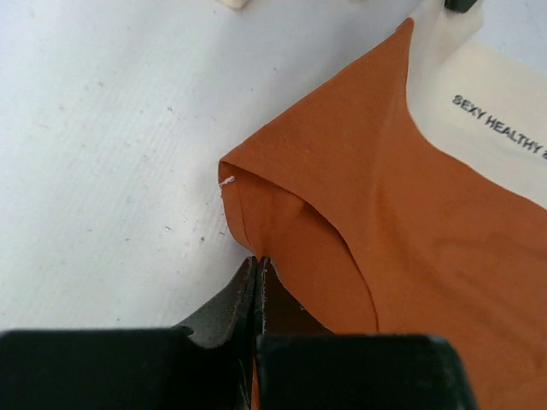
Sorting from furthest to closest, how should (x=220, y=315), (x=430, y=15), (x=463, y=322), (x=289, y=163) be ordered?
1. (x=430, y=15)
2. (x=463, y=322)
3. (x=289, y=163)
4. (x=220, y=315)

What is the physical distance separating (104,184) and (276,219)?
0.306ft

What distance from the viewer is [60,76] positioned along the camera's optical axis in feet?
0.59

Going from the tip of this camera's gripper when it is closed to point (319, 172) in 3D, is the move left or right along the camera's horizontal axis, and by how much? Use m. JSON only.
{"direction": "right", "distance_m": 0.028}

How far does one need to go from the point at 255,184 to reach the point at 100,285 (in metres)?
0.10

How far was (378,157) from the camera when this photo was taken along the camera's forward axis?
0.18 meters

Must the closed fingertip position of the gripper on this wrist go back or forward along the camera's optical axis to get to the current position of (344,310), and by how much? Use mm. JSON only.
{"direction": "forward", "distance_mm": 24}

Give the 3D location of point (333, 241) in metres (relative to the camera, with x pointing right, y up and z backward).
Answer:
(0.029, -0.018, -0.177)

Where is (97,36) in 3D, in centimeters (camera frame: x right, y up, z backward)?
(-10.2, 9.6, -18.5)

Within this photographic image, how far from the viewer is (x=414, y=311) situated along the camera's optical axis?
0.18 m

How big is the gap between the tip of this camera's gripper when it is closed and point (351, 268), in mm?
55

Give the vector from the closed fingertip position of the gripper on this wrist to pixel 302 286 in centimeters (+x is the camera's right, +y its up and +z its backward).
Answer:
(2.0, -1.6, -2.3)

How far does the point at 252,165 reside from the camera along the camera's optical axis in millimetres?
157

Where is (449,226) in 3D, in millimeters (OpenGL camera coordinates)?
(98, -11, -190)

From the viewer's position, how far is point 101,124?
179 mm

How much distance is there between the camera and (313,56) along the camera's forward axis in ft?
0.65

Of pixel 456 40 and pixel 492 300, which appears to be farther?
pixel 456 40

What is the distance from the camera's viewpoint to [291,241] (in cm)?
17.6

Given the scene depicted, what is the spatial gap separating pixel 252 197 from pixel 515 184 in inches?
6.39

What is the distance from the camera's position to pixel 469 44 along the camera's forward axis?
209 mm

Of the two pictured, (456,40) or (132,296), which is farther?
(456,40)

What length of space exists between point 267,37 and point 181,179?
3.87 inches

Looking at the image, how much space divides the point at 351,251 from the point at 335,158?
0.05m

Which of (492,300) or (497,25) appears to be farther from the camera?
(497,25)

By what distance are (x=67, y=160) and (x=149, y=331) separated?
0.579 feet

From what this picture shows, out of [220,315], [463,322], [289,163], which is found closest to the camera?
[220,315]

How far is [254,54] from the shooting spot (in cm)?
19.4
